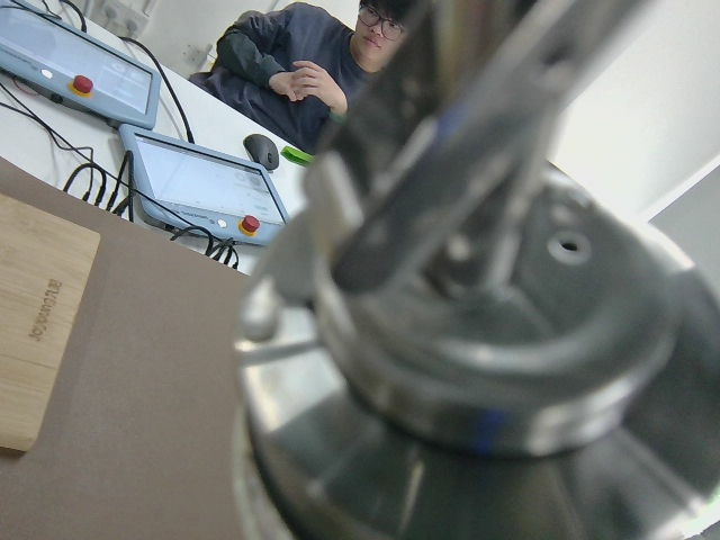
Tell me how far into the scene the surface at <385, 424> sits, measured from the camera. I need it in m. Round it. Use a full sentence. In camera coordinates, the surface at <385, 424> has a depth of 0.15 meters.
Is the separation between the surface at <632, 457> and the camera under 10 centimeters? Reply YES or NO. NO.
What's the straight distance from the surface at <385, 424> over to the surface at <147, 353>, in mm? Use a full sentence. The segment joining the surface at <385, 424> and the surface at <147, 353> has a length of 418 millimeters.
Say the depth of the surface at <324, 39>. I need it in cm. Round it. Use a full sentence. Looking through the camera, the surface at <324, 39> is about 151 centimeters away.
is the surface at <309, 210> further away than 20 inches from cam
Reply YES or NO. NO.
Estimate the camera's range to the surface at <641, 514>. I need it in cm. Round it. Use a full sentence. The surface at <641, 514> is at a depth of 12 centimeters.
